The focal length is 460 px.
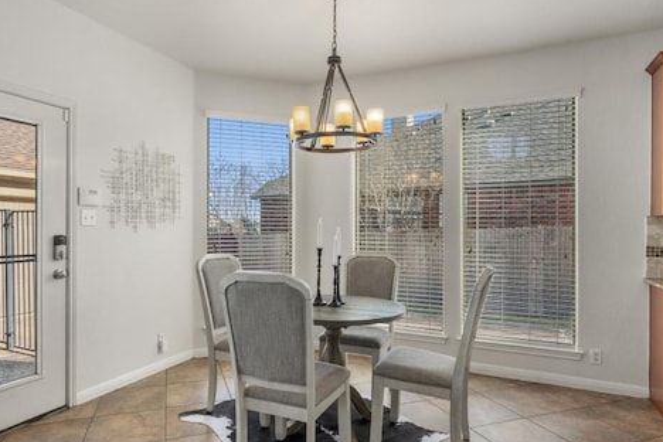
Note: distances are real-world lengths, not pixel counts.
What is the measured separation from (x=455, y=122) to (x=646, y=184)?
152cm

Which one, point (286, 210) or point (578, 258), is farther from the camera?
point (286, 210)

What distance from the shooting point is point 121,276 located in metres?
3.54

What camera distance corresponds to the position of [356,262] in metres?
3.76

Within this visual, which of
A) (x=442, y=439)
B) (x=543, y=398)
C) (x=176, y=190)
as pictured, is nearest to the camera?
(x=442, y=439)

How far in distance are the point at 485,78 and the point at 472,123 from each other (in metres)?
0.39

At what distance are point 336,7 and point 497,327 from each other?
287 cm

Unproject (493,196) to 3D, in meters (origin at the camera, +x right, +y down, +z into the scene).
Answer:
(1.39, -0.21, 4.00)

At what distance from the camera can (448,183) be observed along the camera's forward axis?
414 centimetres

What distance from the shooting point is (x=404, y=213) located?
14.2 ft

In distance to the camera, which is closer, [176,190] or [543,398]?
[543,398]

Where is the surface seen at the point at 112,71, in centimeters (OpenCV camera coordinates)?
(-169, -115, 348)

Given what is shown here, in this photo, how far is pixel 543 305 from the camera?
3833 mm

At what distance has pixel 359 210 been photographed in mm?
4529

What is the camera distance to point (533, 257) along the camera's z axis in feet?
12.7

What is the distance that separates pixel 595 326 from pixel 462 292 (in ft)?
3.36

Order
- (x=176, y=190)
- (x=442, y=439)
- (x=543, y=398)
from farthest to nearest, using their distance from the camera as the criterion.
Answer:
(x=176, y=190)
(x=543, y=398)
(x=442, y=439)

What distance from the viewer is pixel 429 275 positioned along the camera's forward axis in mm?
4221

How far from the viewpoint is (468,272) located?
161 inches

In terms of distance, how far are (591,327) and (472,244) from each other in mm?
1101

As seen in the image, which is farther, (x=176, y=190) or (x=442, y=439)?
(x=176, y=190)

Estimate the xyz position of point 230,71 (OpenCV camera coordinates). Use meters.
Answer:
(-0.97, -1.42, 4.34)

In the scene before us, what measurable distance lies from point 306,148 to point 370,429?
178 centimetres
